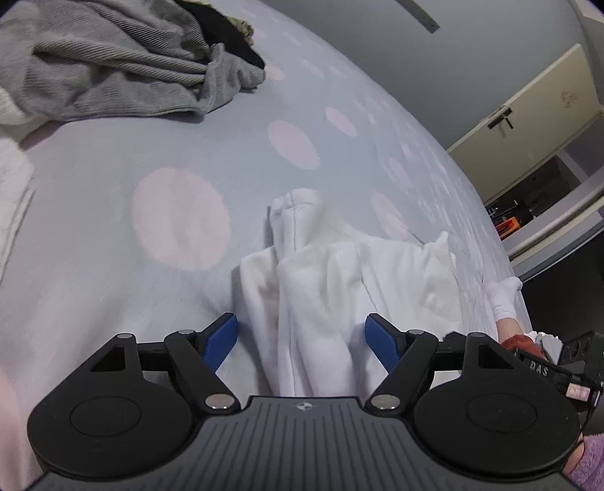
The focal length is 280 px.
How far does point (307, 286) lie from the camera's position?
140 mm

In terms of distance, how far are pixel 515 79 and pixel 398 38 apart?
0.96 metres

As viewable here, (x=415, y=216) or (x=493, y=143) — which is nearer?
(x=415, y=216)

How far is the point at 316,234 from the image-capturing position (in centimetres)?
18.6

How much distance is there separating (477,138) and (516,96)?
0.51 m

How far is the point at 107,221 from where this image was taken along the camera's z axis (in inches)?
5.01

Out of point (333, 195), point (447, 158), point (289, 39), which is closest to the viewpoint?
point (333, 195)

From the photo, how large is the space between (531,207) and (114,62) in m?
4.92

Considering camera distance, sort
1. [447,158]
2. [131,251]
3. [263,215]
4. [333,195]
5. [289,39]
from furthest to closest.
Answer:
[447,158] → [289,39] → [333,195] → [263,215] → [131,251]

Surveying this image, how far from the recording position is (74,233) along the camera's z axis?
0.11 metres

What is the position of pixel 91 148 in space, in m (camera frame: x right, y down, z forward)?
(-0.138, -0.067, 0.135)

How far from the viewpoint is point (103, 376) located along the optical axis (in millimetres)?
59

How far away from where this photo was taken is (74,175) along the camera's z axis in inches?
4.78

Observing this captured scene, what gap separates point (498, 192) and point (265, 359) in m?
2.76

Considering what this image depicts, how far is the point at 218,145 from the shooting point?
212 millimetres

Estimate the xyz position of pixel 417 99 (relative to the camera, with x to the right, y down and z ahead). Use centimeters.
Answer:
(81.4, -108.7, 167.5)

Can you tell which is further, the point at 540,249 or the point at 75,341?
the point at 540,249

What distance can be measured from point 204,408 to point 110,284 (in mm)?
95

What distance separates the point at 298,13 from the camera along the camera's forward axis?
4.360ft

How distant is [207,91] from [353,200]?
0.19 meters

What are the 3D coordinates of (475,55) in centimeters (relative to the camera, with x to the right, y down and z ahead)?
(121.6, -138.7, 133.8)

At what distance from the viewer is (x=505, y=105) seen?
4.825ft
